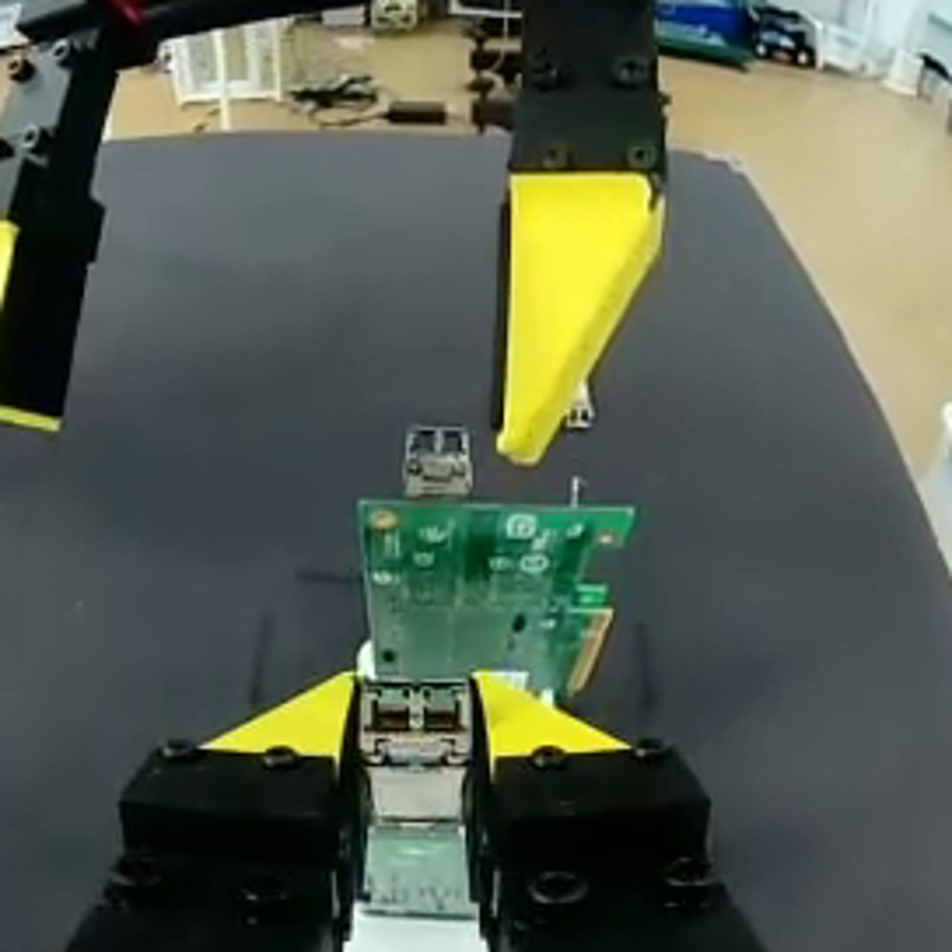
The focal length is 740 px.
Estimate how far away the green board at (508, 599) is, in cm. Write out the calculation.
Physical span ≈ 6.5 cm
Endpoints: (370, 596), (608, 602)
Apparent span = sqrt((608 - 370)^2 + (602 - 596)^2) = 238 px
Distance from the camera = focal length * physical span / apparent span = 740 * 6.5 / 238 = 20.2 cm
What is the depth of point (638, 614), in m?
0.312
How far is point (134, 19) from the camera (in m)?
0.137
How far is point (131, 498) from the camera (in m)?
0.351
